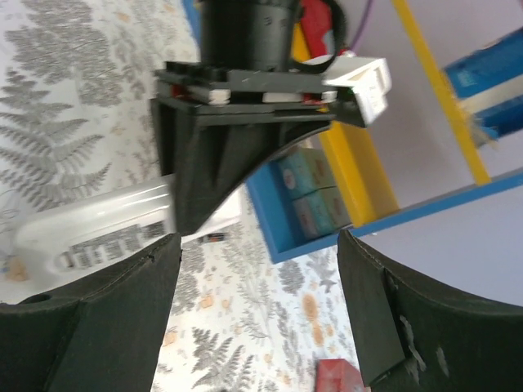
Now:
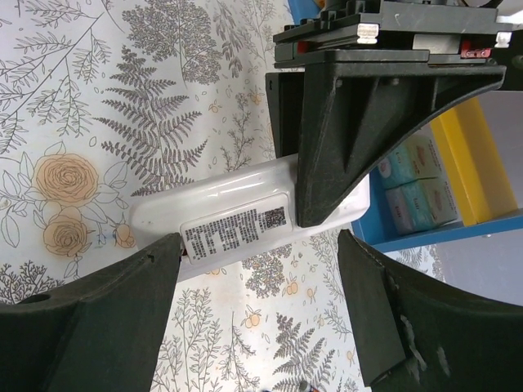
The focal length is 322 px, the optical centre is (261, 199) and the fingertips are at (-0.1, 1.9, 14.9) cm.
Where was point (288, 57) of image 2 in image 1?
[166, 95]
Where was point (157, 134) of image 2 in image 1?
[53, 159]
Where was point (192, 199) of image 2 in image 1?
[79, 217]
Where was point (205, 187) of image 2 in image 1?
[91, 206]
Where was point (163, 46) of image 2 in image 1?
[56, 69]
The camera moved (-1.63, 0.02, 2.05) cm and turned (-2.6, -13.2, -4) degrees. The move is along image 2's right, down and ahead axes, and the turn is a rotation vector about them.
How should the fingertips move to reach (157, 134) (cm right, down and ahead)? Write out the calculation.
Match in image 1: (53, 159)
Lens distortion: small
Without the rotation = (53, 159) rotated by (2.6, 13.2, 4) degrees = (148, 139)
Parallax in x = 148 - 157 = -9 px, too small to triangulate
Depth: about 28.2 cm
Right of the camera = (x - centre x) * depth / focal length = (157 - 261) * 28.2 / 322 = -9.1 cm
Down from the camera = (y - centre y) * depth / focal length = (134 - 199) * 28.2 / 322 = -5.7 cm
Offset = (right, down, depth) - fingertips = (-9.1, -5.7, 28.2) - (-0.1, 1.9, 14.9) = (-9.0, -7.6, 13.3) cm
Would closing now pinch that exact spot? no
